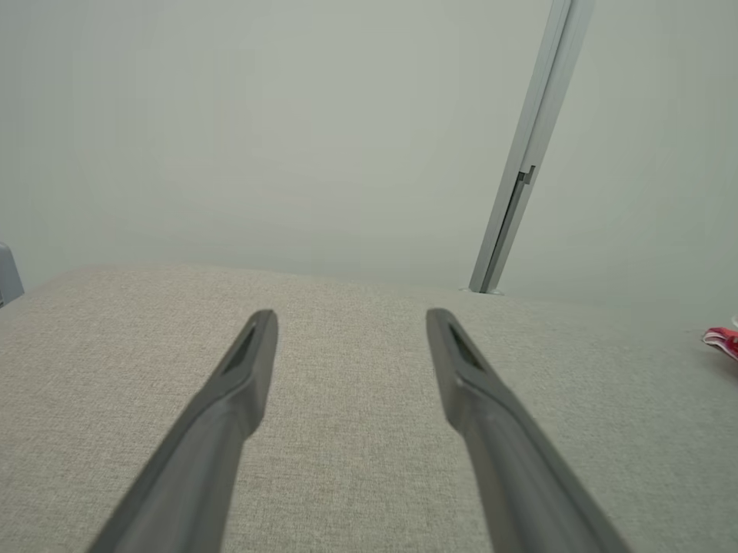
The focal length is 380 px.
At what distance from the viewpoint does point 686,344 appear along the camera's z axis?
0.44m

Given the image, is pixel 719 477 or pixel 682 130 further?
pixel 682 130

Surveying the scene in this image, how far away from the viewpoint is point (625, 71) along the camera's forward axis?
0.69 meters

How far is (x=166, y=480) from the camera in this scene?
5.7 cm

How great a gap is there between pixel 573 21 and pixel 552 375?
26.22 inches

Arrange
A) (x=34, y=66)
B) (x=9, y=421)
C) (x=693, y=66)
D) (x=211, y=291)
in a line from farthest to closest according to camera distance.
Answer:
(x=693, y=66) → (x=34, y=66) → (x=211, y=291) → (x=9, y=421)

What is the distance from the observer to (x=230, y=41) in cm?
61.7

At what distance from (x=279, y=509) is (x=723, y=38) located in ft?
3.28

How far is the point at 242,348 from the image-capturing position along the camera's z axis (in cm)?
8.9

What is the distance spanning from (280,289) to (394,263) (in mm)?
389

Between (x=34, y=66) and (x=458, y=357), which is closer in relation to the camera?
(x=458, y=357)

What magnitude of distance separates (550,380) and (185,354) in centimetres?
31.7

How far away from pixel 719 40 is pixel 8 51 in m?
1.22

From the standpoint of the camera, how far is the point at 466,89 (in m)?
0.68

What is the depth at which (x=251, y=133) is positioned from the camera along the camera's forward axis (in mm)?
678

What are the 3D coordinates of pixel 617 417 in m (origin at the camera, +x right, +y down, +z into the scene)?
(0.202, 0.115, 0.300)

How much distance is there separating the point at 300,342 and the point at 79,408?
0.17 metres

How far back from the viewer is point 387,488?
0.721 feet

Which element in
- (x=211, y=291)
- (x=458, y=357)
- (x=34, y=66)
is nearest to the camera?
(x=458, y=357)

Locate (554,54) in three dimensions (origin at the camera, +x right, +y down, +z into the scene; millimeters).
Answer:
(333, -398, 687)

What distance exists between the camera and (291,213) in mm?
738

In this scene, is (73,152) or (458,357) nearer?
(458,357)

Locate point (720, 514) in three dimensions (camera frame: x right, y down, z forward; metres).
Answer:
(0.231, 0.156, 0.231)
